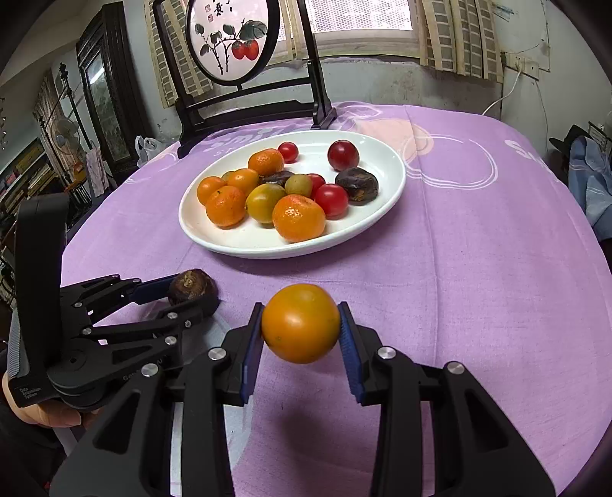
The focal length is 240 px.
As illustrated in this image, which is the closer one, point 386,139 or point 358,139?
point 358,139

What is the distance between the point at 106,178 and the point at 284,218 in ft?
6.706

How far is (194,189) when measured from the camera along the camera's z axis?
0.270 meters

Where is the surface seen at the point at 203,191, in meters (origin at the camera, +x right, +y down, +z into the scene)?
(-0.113, -0.066, 0.244)

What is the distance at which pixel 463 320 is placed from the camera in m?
0.129

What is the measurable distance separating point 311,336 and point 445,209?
0.616ft

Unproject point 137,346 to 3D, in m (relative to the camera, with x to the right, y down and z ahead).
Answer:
(-0.087, 0.051, 0.093)

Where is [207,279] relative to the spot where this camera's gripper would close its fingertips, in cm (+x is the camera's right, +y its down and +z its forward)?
(-7.9, -1.2, 4.9)

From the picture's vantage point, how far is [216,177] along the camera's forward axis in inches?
9.89

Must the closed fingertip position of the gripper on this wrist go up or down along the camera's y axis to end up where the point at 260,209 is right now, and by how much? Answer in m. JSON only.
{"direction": "up", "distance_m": 0.073}

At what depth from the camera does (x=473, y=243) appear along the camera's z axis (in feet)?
0.544

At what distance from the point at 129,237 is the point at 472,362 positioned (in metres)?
0.416

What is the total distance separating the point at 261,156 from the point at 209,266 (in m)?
0.144

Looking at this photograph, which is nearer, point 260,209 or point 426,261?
point 426,261

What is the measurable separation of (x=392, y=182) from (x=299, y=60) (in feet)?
3.134

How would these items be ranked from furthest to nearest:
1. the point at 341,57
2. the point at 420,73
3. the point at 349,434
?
the point at 341,57 > the point at 420,73 > the point at 349,434

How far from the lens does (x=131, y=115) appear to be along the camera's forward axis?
1025 mm

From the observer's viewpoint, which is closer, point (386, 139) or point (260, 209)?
point (260, 209)

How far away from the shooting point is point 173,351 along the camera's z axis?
0.337ft

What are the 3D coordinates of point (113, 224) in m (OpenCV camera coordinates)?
(-0.340, -0.044, 0.317)

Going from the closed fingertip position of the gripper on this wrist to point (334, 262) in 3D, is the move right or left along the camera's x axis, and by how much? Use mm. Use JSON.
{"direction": "right", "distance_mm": 24}

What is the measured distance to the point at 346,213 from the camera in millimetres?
221

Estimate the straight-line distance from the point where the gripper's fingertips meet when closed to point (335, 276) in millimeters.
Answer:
58

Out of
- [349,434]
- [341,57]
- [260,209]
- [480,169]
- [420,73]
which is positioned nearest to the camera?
[349,434]

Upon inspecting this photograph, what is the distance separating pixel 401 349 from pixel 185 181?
39.0 cm

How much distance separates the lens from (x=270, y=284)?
7.33 inches

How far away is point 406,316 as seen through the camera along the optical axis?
14.5 cm
